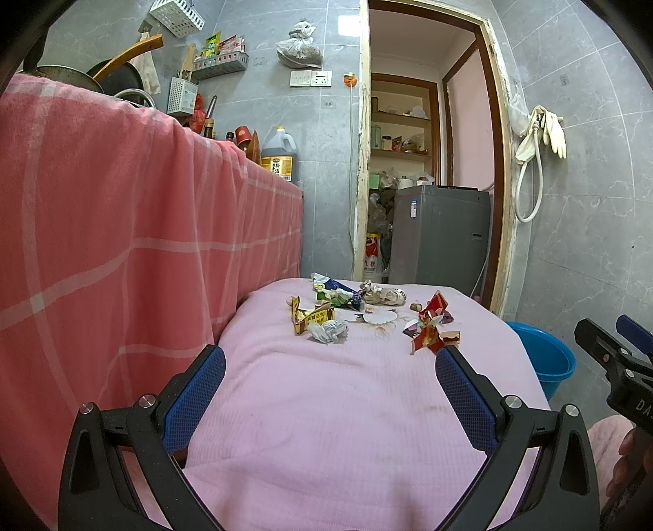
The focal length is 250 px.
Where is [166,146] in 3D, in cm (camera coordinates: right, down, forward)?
(-12.9, -10.3, 15.0)

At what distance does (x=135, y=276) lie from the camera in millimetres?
169

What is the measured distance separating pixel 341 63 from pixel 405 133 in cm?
151.4

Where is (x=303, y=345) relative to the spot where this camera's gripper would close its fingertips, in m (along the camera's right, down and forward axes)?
(-0.029, 0.048, 0.156)

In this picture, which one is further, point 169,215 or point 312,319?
point 312,319

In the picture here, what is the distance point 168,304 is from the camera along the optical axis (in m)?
0.196

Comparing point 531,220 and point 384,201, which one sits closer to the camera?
point 531,220

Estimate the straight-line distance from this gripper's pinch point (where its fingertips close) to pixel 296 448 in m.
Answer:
0.103

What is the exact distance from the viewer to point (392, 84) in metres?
1.848

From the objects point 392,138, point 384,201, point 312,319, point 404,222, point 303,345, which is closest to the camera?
point 303,345

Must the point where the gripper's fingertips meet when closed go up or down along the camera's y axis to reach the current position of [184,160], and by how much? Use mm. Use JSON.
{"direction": "up", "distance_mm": 133}

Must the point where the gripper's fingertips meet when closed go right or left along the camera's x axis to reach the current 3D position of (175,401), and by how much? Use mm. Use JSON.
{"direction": "left", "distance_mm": 52}

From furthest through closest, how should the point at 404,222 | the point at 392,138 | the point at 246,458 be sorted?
the point at 392,138 > the point at 404,222 > the point at 246,458

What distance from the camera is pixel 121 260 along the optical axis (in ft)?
0.476

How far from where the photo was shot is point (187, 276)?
0.207m

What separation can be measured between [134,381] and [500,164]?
1.432 metres

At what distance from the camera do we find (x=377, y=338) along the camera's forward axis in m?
0.308

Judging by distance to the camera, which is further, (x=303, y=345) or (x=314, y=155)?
(x=314, y=155)

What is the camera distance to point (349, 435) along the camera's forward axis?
17.2cm

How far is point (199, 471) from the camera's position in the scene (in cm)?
12.0

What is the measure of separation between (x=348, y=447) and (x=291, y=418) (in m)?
0.055

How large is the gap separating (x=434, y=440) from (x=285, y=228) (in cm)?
57.8

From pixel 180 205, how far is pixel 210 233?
88 mm

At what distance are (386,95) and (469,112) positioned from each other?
3.075ft

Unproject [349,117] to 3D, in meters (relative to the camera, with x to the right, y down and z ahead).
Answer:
(0.086, -0.629, 0.848)

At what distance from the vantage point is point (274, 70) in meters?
0.790

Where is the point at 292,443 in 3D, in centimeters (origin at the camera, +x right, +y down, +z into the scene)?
(-2.7, 13.0, 16.1)
